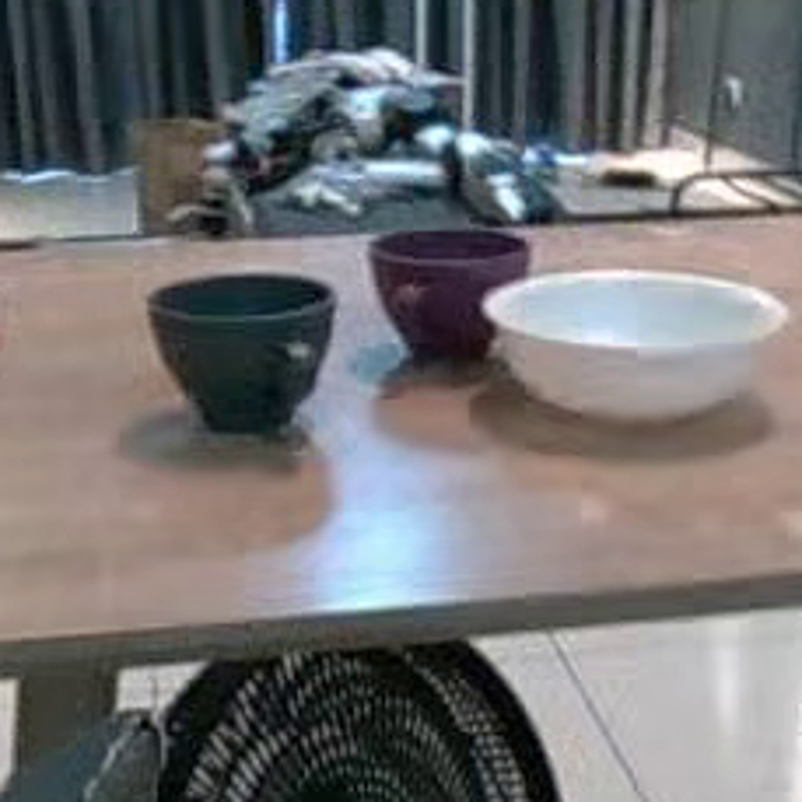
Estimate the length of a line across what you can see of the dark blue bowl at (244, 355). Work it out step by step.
Actual size ~ 8.3 cm
Opposite edges: (159, 355), (323, 355)
Apparent size = 323 - 159 = 164 px
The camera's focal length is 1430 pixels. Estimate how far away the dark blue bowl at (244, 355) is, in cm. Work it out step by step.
Distance = focal length * actual size / apparent size = 1430 * 8.3 / 164 = 72.4 cm
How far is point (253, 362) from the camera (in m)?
0.700
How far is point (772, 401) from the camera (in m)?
0.781
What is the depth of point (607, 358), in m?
0.725
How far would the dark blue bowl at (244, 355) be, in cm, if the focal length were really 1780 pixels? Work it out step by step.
Distance = focal length * actual size / apparent size = 1780 * 8.3 / 164 = 90.1 cm
